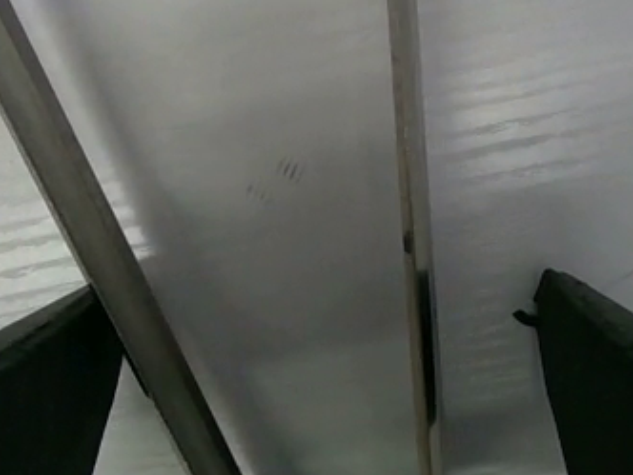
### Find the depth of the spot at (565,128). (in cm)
~14.1 centimeters

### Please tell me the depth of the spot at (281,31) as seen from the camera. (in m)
~0.143 meters

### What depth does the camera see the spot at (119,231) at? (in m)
~0.148 meters

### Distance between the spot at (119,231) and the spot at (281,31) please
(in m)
~0.050 meters

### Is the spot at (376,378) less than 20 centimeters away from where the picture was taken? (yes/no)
yes

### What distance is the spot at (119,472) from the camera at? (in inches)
~6.3 inches

